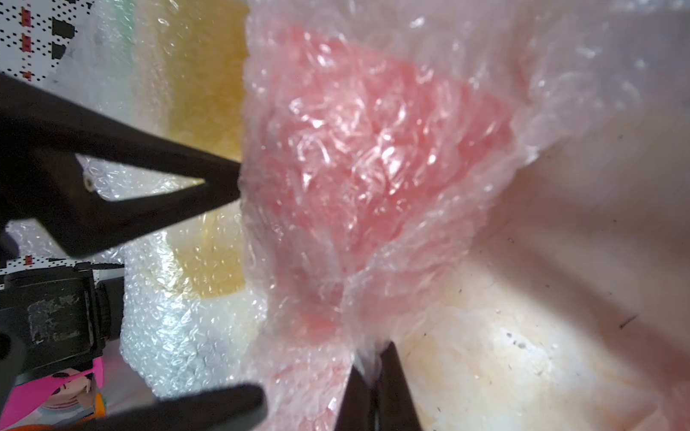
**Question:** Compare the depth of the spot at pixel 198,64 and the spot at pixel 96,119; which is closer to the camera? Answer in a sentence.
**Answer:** Of the spot at pixel 198,64 and the spot at pixel 96,119, the one in front from the camera's view is the spot at pixel 96,119.

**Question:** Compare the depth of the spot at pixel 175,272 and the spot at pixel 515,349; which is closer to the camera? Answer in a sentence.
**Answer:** Of the spot at pixel 175,272 and the spot at pixel 515,349, the one in front from the camera's view is the spot at pixel 515,349.

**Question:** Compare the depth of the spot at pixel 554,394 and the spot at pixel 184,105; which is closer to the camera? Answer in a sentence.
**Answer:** Of the spot at pixel 554,394 and the spot at pixel 184,105, the one in front from the camera's view is the spot at pixel 554,394.

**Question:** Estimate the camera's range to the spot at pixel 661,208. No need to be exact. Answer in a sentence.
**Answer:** The camera's distance to the spot at pixel 661,208 comes out to 9 centimeters.

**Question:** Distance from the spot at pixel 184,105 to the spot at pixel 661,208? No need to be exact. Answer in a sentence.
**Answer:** Between the spot at pixel 661,208 and the spot at pixel 184,105, the distance is 23 centimeters.

